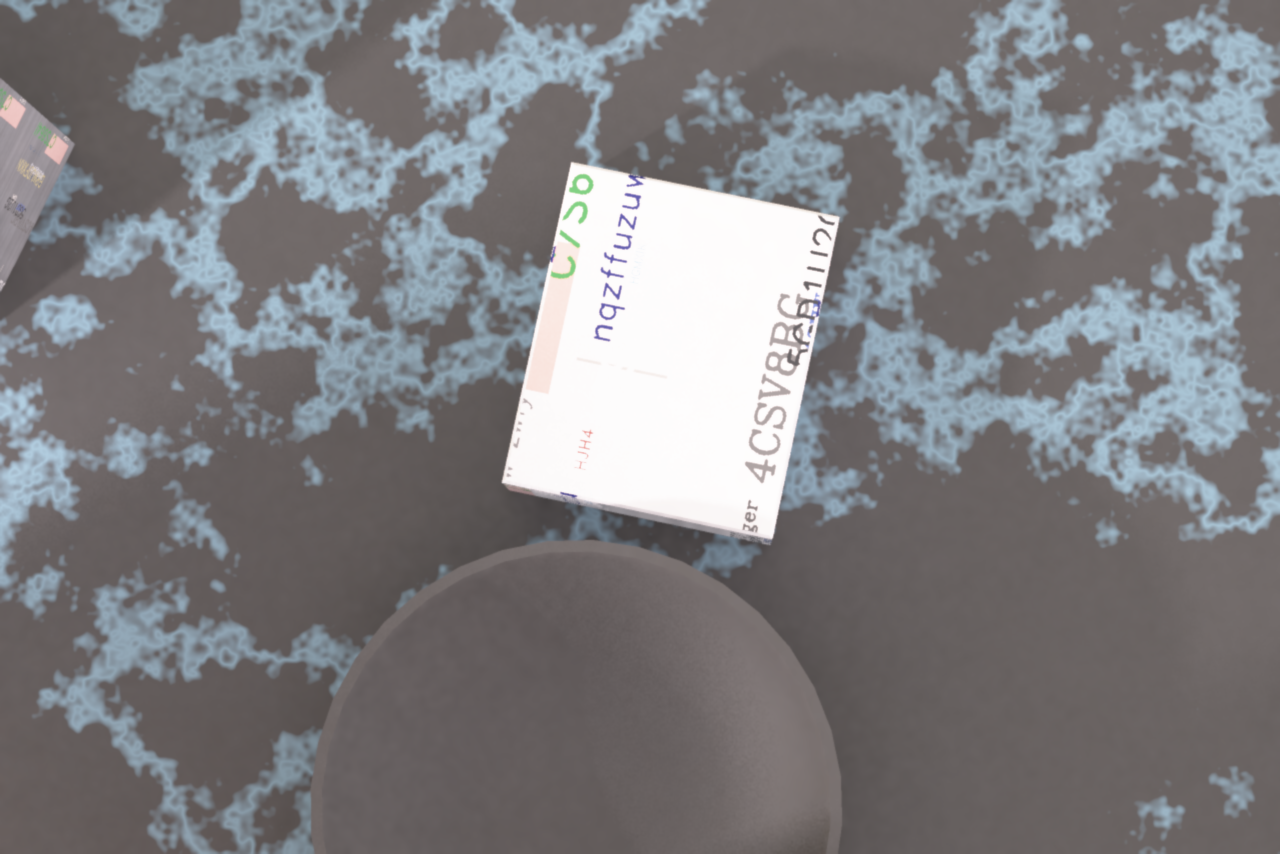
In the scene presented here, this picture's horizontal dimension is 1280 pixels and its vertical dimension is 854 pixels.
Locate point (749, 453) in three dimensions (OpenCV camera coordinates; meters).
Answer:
(0.029, 0.007, 0.797)

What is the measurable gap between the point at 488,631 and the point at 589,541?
0.044m

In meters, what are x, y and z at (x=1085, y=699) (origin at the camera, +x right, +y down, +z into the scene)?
(0.120, 0.074, 0.816)

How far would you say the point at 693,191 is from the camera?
2.641 ft

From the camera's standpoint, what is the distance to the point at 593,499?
0.798m

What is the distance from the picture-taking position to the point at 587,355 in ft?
2.629

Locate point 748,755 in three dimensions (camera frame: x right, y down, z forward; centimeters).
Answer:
(2.9, 8.8, 80.8)

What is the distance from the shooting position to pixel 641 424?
79.9 centimetres

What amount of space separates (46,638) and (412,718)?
105mm

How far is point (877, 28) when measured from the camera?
836 mm

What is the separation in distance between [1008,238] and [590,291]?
118 mm

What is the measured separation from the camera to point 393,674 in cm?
80.1

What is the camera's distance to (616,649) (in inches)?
32.06

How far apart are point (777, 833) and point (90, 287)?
0.241 meters

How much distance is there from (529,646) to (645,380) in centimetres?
7.9

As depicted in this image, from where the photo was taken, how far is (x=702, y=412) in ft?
2.621

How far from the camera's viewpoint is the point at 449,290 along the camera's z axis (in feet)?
2.730

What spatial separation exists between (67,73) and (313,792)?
0.708 ft
